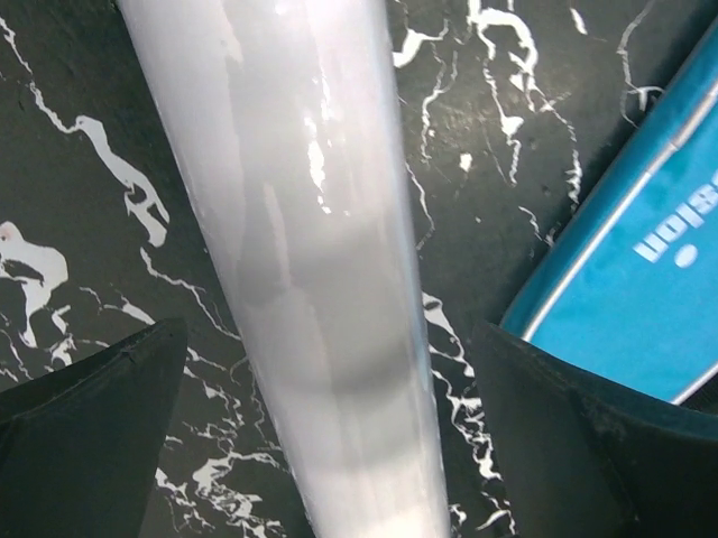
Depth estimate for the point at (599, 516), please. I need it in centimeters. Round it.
8cm
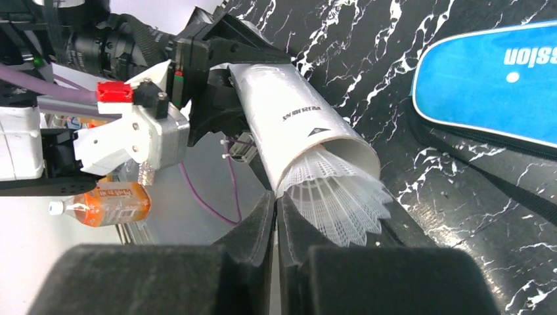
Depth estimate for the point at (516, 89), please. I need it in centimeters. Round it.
29cm
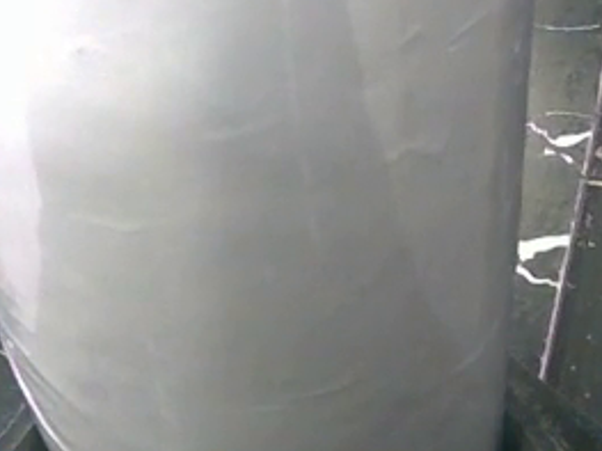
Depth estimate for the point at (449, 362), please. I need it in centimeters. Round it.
9cm
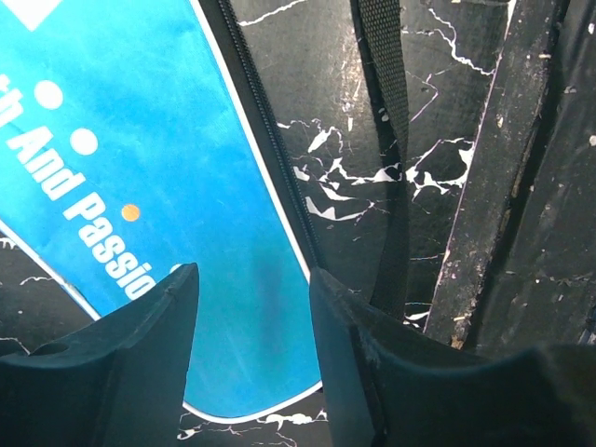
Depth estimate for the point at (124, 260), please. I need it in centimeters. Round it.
19cm
